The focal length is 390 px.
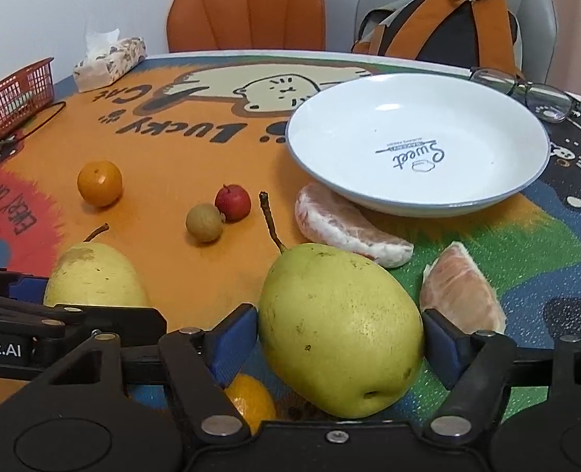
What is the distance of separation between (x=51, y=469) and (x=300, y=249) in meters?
0.117

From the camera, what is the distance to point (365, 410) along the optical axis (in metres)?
0.116

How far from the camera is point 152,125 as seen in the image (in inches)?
17.35

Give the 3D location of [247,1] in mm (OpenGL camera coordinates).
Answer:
(-148, 701, -1023)

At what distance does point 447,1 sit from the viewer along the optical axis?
64.9 centimetres

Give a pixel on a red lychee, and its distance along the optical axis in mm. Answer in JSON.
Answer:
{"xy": [233, 202], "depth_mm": 276}

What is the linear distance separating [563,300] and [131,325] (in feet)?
0.749

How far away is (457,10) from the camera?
63.3cm

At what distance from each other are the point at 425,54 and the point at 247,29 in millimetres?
641

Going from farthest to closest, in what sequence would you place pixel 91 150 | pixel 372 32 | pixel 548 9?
pixel 372 32
pixel 548 9
pixel 91 150

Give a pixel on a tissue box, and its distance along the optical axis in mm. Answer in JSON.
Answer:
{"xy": [109, 62], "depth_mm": 592}

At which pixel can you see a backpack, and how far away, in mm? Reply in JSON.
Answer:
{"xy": [457, 25], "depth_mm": 623}

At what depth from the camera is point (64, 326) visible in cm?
11.4

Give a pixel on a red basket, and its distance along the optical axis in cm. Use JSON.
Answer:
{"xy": [12, 96], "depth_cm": 56.1}

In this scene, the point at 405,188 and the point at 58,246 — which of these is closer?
the point at 405,188

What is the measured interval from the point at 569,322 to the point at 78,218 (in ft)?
1.279

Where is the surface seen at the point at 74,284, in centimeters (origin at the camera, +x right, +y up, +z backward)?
(-10.1, -2.3, -16.1)

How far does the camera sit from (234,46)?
1086 millimetres

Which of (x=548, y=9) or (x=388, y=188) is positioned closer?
(x=388, y=188)

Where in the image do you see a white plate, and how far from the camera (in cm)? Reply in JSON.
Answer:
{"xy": [510, 167], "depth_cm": 25.8}

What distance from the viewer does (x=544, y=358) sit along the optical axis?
0.077 metres

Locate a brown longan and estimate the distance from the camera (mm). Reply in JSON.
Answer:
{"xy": [204, 223], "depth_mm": 262}

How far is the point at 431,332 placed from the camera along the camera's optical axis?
0.389ft
